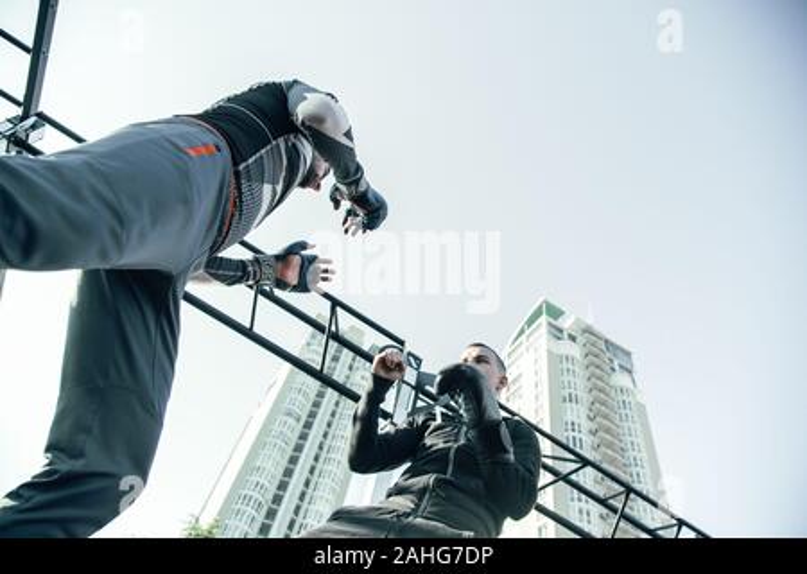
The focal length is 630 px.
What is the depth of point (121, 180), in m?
1.19
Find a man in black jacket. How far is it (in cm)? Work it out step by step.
Pixel: (442, 458)
Edge pixels: (305, 537), (515, 418)
Span in pixels = sqrt((515 - 305)^2 + (537 - 418)^2) = 241 px
Actual span: about 75.0 cm
Distance from the camera = focal length * actual span / span in pixels = 630 * 75.0 / 241 = 196.1 cm
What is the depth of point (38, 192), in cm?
104.5
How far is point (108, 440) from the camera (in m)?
1.31
